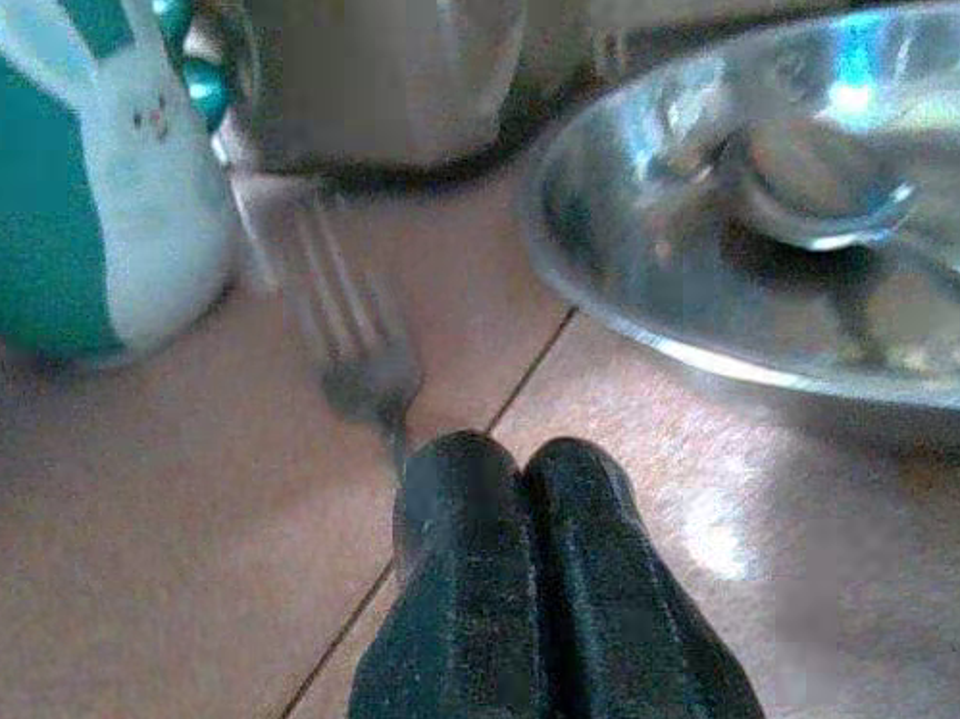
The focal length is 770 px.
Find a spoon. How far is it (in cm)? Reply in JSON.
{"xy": [816, 191], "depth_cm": 17.4}
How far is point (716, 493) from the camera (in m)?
0.136
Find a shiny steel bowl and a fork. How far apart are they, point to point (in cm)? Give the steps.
Shiny steel bowl: at (849, 341), depth ≈ 15.4 cm
Fork: at (349, 320), depth ≈ 20.7 cm
Offset across the image ≈ 10.9 cm
Depth offset = 20.7 - 15.4 = 5.3 cm
Distance = sqrt(offset across the image^2 + depth offset^2) = sqrt(10.9^2 + 5.3^2) = 12.1 cm
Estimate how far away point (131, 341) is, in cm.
20.6
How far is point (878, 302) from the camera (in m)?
0.159
